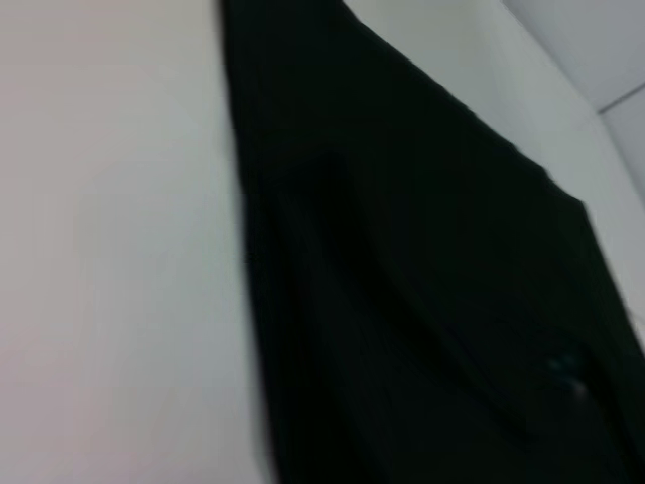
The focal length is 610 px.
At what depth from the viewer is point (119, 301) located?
20.2 centimetres

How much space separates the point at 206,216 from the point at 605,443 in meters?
0.34

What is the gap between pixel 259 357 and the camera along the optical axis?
0.24 meters

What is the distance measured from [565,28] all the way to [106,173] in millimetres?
1016

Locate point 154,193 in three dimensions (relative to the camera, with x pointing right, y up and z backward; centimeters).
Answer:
(-6.2, 2.0, -23.8)

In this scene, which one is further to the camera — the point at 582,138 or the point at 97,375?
the point at 582,138

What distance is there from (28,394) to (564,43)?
3.601 ft

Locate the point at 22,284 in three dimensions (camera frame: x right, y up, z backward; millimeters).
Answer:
(-85, -11, -181)

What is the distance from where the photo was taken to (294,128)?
0.34 metres

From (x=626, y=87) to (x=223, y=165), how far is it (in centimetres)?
105.7

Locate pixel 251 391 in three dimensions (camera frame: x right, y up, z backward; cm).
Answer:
(-2.3, -5.3, -22.5)

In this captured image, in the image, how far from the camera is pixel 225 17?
34.3 cm

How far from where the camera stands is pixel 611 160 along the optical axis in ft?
3.31

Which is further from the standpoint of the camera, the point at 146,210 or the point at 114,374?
the point at 146,210

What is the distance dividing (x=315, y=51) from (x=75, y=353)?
27.8 cm

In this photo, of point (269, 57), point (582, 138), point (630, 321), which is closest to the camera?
point (269, 57)

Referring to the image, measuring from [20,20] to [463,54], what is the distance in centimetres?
53.6

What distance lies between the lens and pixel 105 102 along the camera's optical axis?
0.24m

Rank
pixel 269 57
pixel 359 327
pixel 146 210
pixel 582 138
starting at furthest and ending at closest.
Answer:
pixel 582 138 → pixel 269 57 → pixel 359 327 → pixel 146 210

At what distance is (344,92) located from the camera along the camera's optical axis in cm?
40.3

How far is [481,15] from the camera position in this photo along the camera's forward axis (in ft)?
2.76

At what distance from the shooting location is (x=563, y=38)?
1.06 m

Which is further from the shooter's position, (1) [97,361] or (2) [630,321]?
(2) [630,321]
